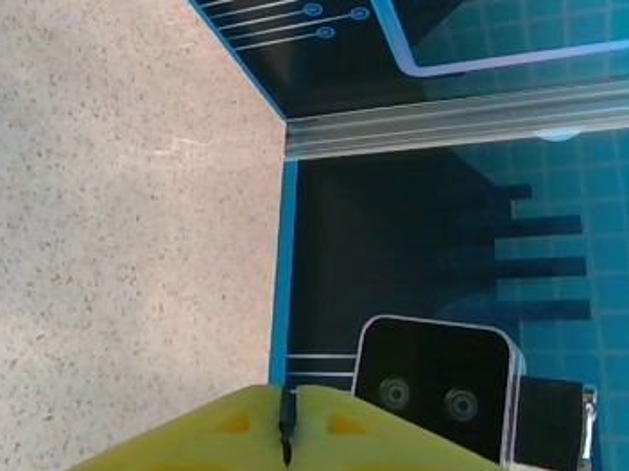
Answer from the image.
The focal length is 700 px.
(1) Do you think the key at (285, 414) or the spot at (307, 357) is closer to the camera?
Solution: key at (285, 414)
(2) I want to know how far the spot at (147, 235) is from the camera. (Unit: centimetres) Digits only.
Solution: 50.1
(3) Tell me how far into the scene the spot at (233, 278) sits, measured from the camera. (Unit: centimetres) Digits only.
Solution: 63.4
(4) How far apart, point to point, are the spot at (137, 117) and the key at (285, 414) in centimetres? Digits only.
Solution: 44.3
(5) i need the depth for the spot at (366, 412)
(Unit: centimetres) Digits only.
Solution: 8.4
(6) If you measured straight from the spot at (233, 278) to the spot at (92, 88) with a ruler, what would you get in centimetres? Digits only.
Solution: 24.3
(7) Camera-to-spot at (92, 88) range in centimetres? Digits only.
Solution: 44.4
